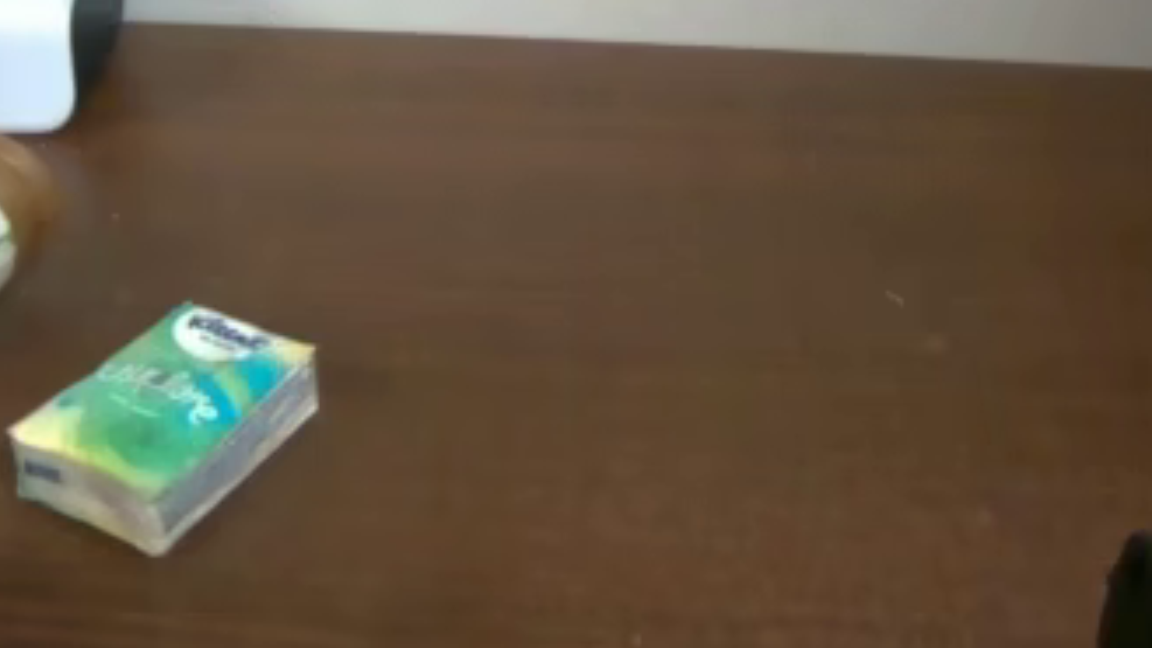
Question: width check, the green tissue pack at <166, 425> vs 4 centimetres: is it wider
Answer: yes

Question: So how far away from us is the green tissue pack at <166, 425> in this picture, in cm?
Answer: About 31 centimetres.

